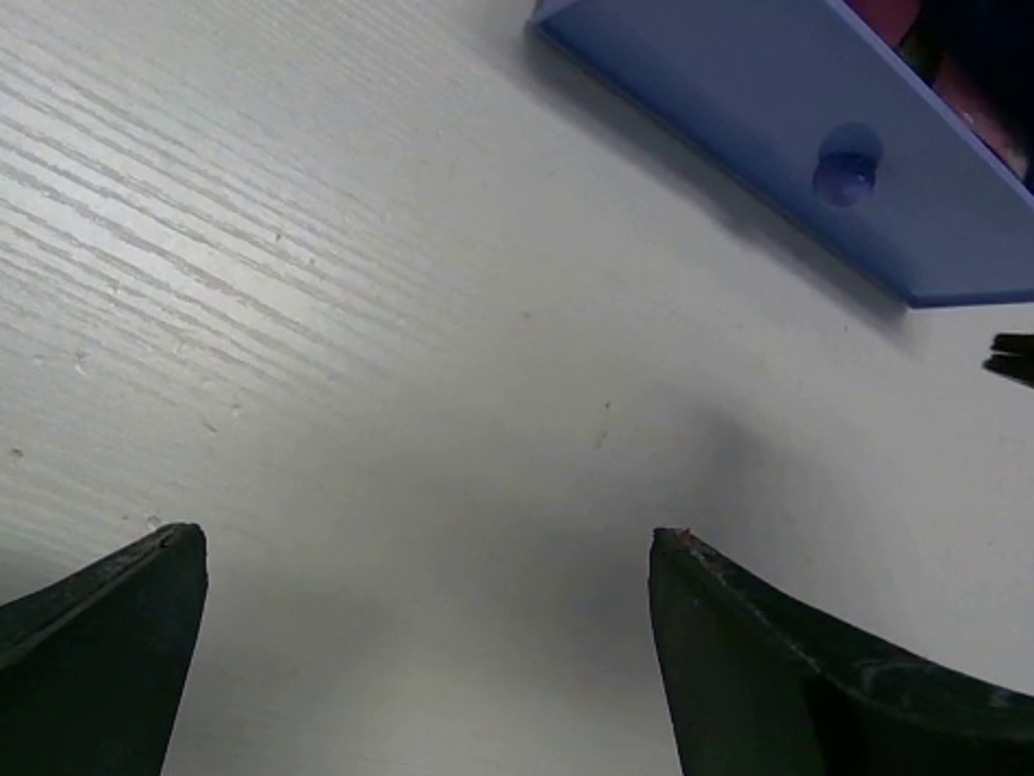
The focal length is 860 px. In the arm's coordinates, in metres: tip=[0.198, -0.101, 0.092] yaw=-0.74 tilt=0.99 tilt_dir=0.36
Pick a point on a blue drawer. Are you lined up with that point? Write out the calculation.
Blue drawer: at (702, 18)
Going straight down, the gripper lands at: (248, 506)
Offset right in the image: about 0.108 m
Offset up in the image: about 0.131 m
Image right, in the arm's axes = (cos(yaw), sin(yaw)) = (cos(-0.74), sin(-0.74)) = (0.738, -0.674)
Image up, in the arm's axes = (-sin(yaw), cos(yaw)) = (0.674, 0.738)
Move = offset right * image right + offset up * image up = 0.108 * (0.738, -0.674) + 0.131 * (0.674, 0.738) = (0.168, 0.024) m
Target = tip + move = (0.198, -0.101) + (0.168, 0.024) = (0.366, -0.077) m
Distance to move = sqrt(0.168^2 + 0.024^2) = 0.170 m
Lined up (within 0.02 m)? 0.170 >= 0.02, so no
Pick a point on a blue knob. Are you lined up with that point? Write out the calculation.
Blue knob: at (843, 181)
Going straight down, the gripper lands at: (248, 506)
Offset right in the image: about 0.183 m
Offset up in the image: about 0.099 m
Image right, in the arm's axes = (cos(yaw), sin(yaw)) = (cos(-0.74), sin(-0.74)) = (0.738, -0.674)
Image up, in the arm's axes = (-sin(yaw), cos(yaw)) = (0.674, 0.738)
Move = offset right * image right + offset up * image up = 0.183 * (0.738, -0.674) + 0.099 * (0.674, 0.738) = (0.202, -0.050) m
Target = tip + move = (0.198, -0.101) + (0.202, -0.050) = (0.400, -0.151) m
Distance to move = sqrt(0.202^2 + (-0.050)^2) = 0.208 m
Lined up (within 0.02 m)? 0.208 >= 0.02, so no
